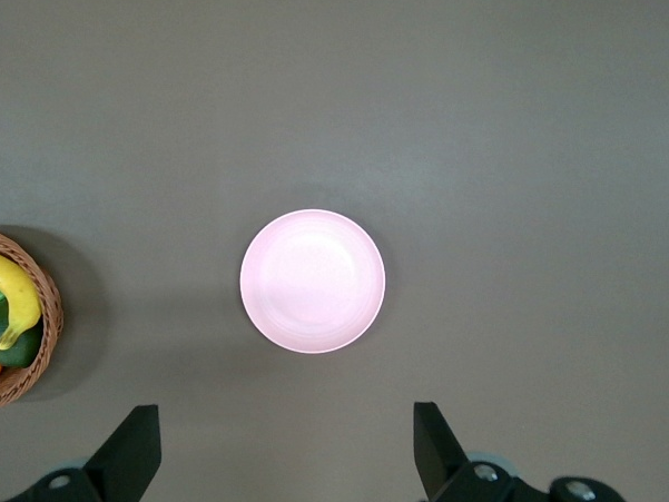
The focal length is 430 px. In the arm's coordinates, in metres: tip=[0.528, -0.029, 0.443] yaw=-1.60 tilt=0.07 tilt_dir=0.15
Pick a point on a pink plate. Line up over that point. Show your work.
Pink plate: pixel (311, 268)
Where the gripper would land: (308, 281)
Gap right in the image ≈ 0.003 m
Gap up in the image ≈ 0.018 m
Image right, in the arm's axes = (cos(yaw), sin(yaw)) = (cos(-1.60), sin(-1.60)) = (-0.029, -1.000)
Image up, in the arm's axes = (-sin(yaw), cos(yaw)) = (1.000, -0.029)
Move = gap right * image right + gap up * image up = 0.003 * (-0.029, -1.000) + 0.018 * (1.000, -0.029) = (0.018, -0.004) m
Target = tip + move = (0.528, -0.029) + (0.018, -0.004) = (0.546, -0.033) m
Distance to move = sqrt(0.018^2 + (-0.004)^2) = 0.018 m
Lined up to begin with (within 0.02 m)? 0.018 < 0.02, so yes
